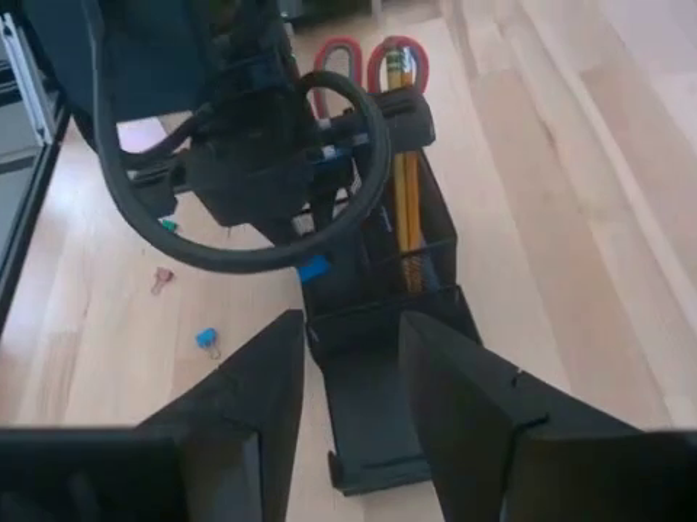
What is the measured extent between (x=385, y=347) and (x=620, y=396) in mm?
146

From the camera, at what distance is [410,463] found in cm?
29.1

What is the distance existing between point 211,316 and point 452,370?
1.110 feet

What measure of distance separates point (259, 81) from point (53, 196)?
1.374 ft

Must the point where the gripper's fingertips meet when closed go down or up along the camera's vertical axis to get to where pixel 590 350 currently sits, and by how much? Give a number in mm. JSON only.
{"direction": "down", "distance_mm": 40}

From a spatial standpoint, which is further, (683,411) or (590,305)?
(590,305)

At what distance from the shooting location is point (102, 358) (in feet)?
1.269

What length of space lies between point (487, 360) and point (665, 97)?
0.433 metres

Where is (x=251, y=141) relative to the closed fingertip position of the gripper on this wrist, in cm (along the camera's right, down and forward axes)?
(-4.5, -7.1, 9.6)

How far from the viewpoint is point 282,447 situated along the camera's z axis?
76 mm

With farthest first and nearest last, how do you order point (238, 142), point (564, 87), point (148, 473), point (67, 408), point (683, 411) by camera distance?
point (564, 87) > point (67, 408) > point (683, 411) > point (238, 142) > point (148, 473)

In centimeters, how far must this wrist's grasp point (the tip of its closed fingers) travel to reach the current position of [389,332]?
22.1

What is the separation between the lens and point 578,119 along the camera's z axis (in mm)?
415

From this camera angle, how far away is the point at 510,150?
0.414 metres

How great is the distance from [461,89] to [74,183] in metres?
0.427

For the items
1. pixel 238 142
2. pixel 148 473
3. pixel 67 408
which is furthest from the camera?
pixel 67 408

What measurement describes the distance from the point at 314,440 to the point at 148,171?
0.204 metres

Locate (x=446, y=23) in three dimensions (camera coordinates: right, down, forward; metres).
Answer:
(0.105, -0.256, 0.517)

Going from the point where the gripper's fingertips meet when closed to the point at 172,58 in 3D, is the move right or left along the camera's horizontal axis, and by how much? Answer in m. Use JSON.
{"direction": "left", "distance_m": 0.066}

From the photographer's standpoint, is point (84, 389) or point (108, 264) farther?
point (108, 264)

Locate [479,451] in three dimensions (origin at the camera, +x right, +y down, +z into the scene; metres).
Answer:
(0.019, 0.027, 0.070)

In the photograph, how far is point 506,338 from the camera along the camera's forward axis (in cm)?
33.2

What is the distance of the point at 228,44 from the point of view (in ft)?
0.649

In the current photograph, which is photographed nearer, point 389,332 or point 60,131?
point 389,332

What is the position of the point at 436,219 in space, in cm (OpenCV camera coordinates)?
(5.6, -2.7, 31.0)

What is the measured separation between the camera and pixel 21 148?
1.898 meters

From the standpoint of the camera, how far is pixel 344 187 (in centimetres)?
26.3
